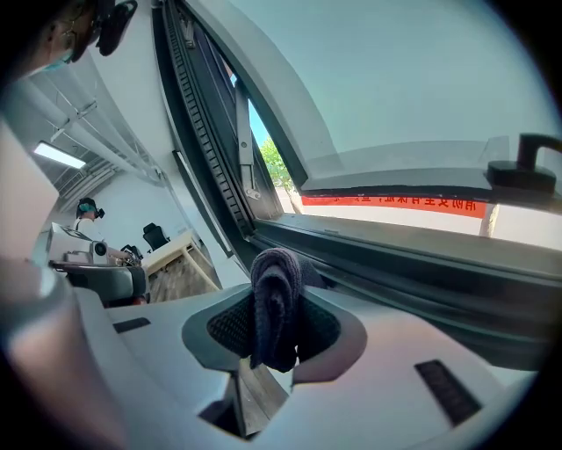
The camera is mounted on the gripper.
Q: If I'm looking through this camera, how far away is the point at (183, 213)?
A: 304.1 cm
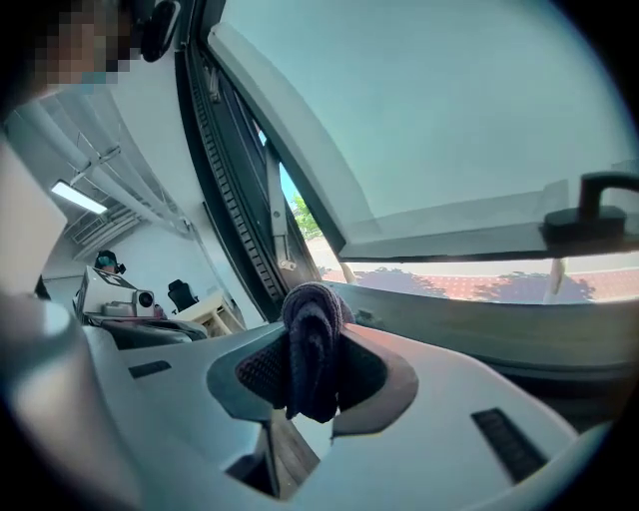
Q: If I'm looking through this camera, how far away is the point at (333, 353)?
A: 7.8 cm
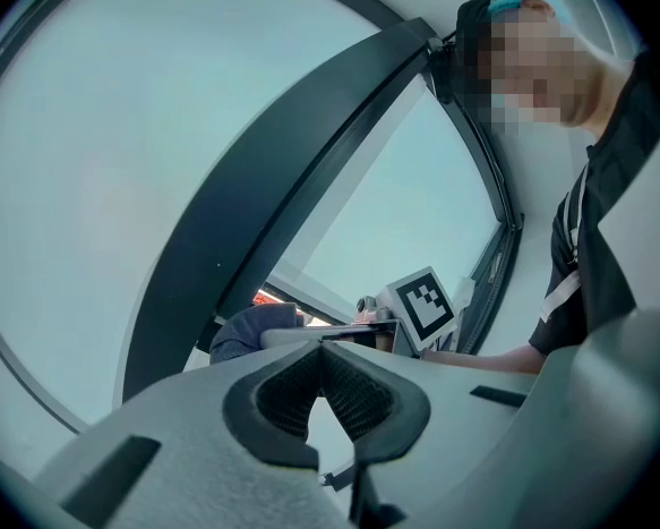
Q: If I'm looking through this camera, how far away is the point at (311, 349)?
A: 9.5 cm
